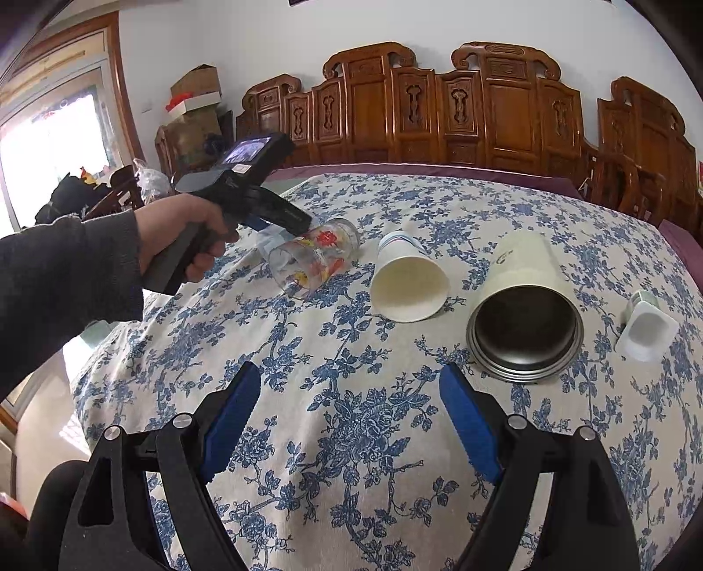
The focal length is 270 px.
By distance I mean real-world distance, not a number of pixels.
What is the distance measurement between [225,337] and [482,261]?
32.0 centimetres

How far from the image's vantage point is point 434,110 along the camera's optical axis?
0.999m

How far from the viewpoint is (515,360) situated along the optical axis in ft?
0.616

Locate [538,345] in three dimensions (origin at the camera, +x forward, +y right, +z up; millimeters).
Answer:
(182, 156, -41)

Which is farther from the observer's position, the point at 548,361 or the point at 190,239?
the point at 190,239

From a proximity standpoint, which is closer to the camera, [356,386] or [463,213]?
[356,386]

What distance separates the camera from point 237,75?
1351 mm

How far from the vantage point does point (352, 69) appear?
105.1cm

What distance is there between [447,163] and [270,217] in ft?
3.636

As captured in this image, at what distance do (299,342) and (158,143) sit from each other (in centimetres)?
213.9

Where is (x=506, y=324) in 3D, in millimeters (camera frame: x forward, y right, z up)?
(193, 127, -23)

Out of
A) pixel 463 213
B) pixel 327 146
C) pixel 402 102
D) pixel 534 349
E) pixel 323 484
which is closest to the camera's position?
pixel 323 484

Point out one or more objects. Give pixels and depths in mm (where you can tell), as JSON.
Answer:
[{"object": "frosted cup", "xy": [266, 239]}, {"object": "small white bottle", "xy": [646, 325]}, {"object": "cream steel tumbler", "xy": [522, 303], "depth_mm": 179}]

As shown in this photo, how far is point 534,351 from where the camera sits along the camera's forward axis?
0.599 ft

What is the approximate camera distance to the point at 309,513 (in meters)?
0.133

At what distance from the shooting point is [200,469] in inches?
2.31

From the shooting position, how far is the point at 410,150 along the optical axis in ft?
3.759

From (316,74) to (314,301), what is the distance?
5.166ft
